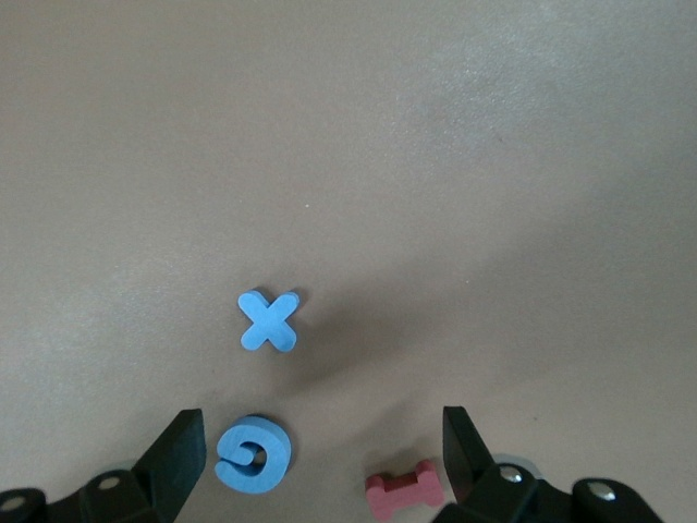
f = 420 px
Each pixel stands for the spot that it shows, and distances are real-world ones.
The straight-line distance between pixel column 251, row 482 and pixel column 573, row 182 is 18.6 centimeters.
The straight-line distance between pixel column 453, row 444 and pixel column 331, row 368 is 6.6 centimeters.
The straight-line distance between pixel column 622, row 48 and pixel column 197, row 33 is 16.9 centimeters.
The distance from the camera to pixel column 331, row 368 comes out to 18.3 centimeters.
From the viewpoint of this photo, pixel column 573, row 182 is 17.1 centimeters away.
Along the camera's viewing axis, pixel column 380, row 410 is 18.4 centimeters out.
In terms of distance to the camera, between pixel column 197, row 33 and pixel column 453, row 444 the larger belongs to pixel column 197, row 33.
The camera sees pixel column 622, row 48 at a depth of 16.5 centimeters.
